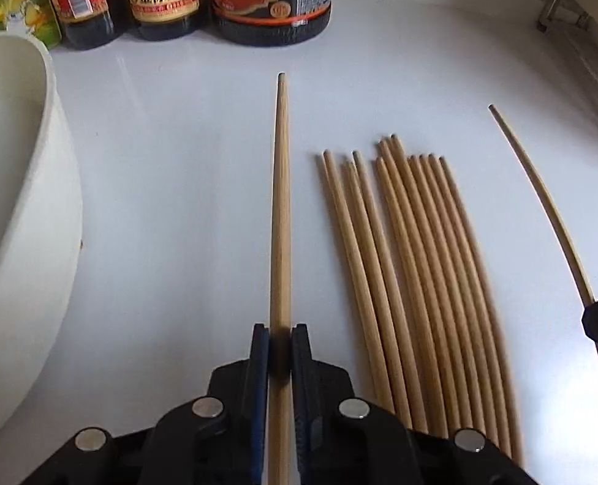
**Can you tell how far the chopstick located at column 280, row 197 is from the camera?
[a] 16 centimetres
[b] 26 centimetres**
[a]

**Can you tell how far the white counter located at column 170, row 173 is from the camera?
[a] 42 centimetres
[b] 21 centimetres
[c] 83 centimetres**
[b]

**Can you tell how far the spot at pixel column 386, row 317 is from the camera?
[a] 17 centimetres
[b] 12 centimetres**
[a]

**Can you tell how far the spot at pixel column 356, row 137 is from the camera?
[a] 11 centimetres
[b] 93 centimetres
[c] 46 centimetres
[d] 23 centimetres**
[d]

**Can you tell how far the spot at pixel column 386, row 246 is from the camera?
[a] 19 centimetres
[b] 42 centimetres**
[a]

